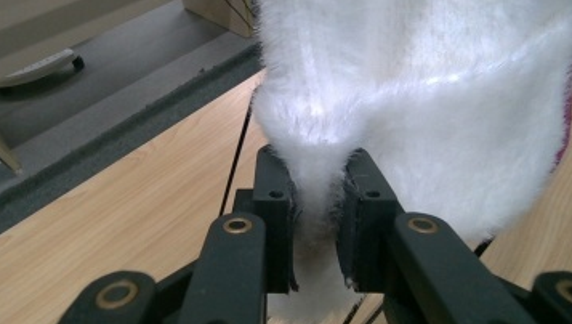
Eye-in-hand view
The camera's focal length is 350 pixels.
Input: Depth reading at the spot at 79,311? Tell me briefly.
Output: About 5.2 cm.
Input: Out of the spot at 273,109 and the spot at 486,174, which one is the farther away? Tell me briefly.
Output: The spot at 486,174 is the farther one.
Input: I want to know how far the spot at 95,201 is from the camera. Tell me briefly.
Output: About 39.4 cm from the camera.
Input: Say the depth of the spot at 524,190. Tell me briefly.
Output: The spot at 524,190 sits about 17.4 cm away.
